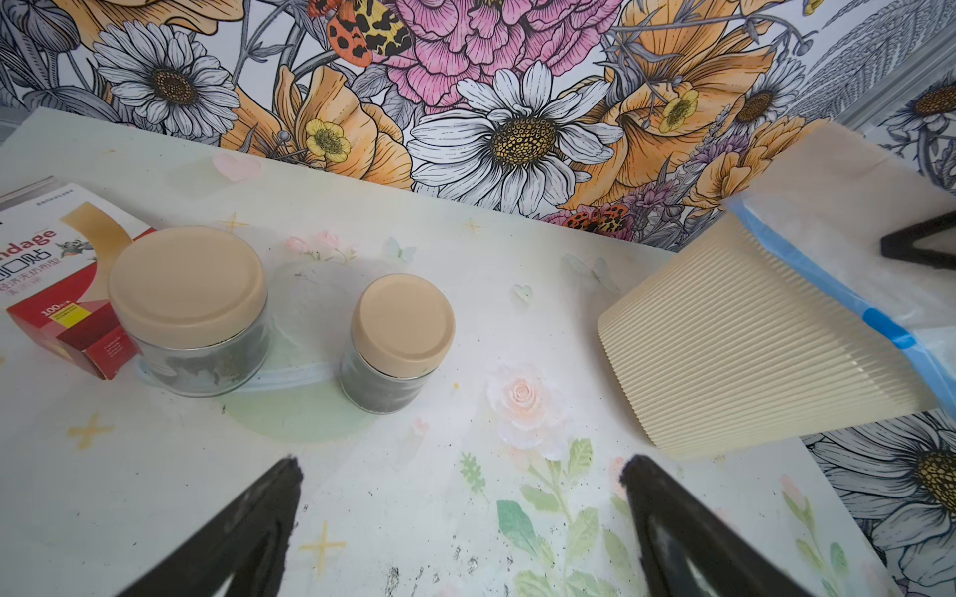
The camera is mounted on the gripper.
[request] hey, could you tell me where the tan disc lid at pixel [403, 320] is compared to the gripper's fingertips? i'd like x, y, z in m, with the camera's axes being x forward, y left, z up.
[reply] (0.170, 0.051, 0.028)
